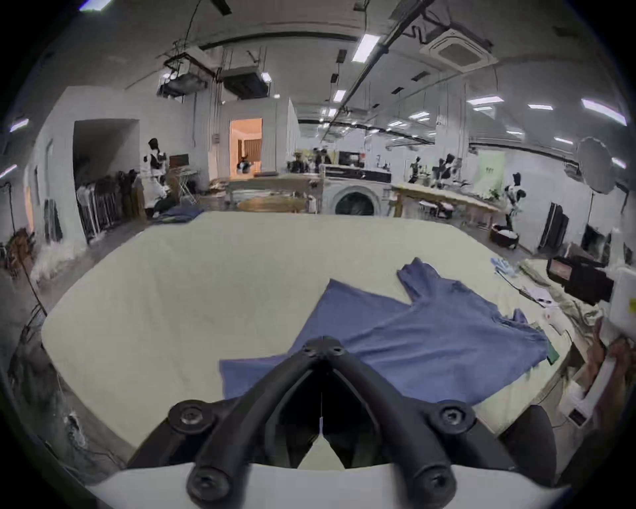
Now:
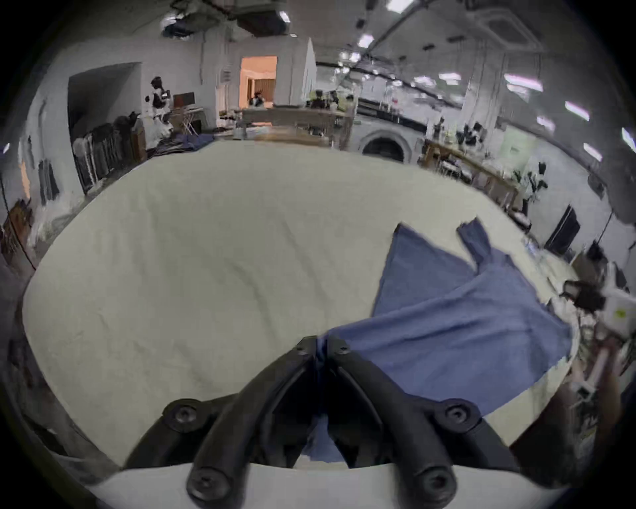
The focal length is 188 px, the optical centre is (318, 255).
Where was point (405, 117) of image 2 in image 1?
[371, 171]
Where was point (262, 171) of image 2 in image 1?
[236, 244]
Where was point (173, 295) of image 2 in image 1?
[169, 331]
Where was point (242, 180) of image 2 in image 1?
[220, 252]
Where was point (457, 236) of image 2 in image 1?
[397, 278]
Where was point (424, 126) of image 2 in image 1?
[390, 175]
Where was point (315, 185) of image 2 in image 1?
[274, 253]
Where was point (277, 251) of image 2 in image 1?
[235, 306]
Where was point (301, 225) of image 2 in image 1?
[255, 287]
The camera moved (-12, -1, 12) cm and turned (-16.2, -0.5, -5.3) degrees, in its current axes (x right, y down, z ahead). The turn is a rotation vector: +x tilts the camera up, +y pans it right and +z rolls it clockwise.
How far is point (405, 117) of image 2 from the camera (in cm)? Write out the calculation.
Match in image 1: (371, 171)
Lens distortion: too large to triangulate
Depth by eye ≈ 104.0 cm
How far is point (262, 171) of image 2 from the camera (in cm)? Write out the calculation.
Match in image 1: (236, 244)
Lens distortion: too large to triangulate
Depth by eye ≈ 48.7 cm
